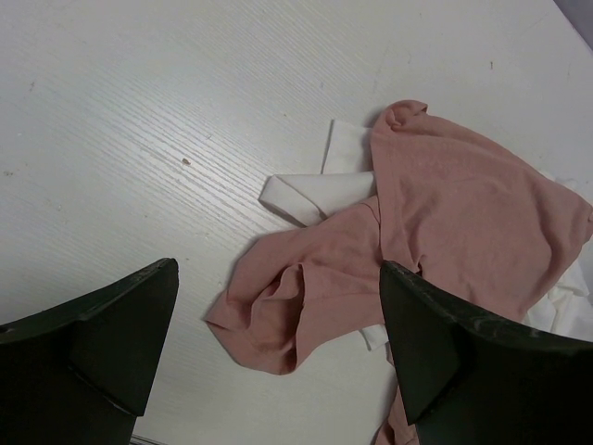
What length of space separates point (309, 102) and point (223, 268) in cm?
17.3

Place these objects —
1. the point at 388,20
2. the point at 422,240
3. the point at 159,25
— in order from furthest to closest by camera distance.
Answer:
the point at 388,20 > the point at 422,240 > the point at 159,25

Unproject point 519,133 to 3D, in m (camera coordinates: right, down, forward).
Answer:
(0.306, -0.123, 0.480)

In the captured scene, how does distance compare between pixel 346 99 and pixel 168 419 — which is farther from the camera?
pixel 346 99

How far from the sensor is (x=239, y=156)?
1.030ft

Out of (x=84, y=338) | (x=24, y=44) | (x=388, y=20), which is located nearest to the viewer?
(x=84, y=338)

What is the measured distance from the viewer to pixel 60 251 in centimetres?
25.8

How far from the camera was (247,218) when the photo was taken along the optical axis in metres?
0.318

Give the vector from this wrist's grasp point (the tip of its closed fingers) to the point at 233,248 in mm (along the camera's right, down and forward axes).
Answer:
(-43, 3, 162)

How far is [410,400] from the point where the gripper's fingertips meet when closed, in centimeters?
6.8

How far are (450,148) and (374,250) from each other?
0.134 m

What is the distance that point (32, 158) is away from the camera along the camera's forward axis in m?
0.251

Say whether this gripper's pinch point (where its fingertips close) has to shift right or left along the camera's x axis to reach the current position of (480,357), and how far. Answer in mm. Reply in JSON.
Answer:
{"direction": "right", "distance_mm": 42}

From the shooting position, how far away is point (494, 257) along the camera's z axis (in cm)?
37.0

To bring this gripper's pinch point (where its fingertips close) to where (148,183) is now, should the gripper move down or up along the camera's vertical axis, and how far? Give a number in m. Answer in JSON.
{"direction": "up", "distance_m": 0.050}

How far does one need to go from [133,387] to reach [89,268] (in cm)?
18.6

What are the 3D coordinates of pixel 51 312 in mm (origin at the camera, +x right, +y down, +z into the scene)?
(-59, 22, 89)

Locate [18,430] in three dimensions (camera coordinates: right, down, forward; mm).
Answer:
(-51, 39, 68)

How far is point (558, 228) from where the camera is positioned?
1.228 ft

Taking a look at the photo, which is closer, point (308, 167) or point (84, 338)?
point (84, 338)

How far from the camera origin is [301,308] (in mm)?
314

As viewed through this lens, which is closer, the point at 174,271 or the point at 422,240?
the point at 174,271

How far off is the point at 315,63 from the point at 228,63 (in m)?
0.086

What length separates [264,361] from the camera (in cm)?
32.1

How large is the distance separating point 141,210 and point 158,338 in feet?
0.569

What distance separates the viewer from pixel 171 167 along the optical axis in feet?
0.952

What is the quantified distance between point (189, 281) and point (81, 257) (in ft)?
0.266
